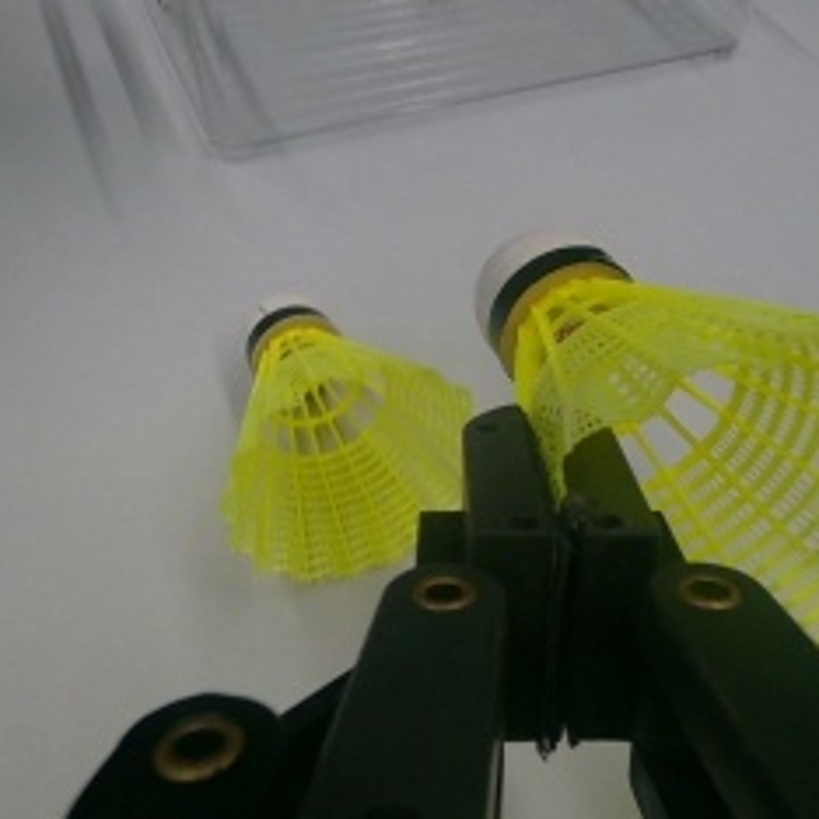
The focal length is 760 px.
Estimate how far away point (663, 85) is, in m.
0.340
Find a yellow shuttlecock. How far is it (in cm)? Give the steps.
Position in the image: (348, 456)
Edges: (330, 576), (365, 348)
Apparent size = sqrt((365 - 330)**2 + (576 - 348)**2) = 231 px
Real size ~ 6.0 cm
Distance from the camera = focal length * real size / apparent size = 760 * 6.0 / 231 = 19.7 cm
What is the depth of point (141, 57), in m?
0.311
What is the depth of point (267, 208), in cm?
27.0
